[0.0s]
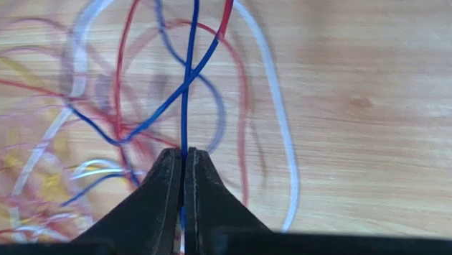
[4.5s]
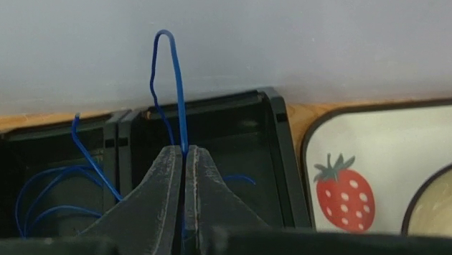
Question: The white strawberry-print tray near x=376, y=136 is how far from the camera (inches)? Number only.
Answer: 15.3

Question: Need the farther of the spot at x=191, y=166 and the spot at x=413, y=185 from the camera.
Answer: spot at x=413, y=185

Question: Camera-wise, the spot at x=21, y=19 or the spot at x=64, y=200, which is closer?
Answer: spot at x=21, y=19

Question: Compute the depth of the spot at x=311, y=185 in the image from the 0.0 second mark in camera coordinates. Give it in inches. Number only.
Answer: 9.5

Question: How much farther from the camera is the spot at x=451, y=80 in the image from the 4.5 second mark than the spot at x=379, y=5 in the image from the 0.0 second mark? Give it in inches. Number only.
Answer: 6.8

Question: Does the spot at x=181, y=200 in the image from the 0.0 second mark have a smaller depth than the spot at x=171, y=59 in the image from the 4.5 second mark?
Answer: Yep.

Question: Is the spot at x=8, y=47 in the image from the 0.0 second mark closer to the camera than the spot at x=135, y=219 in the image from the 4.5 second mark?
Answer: Nope.

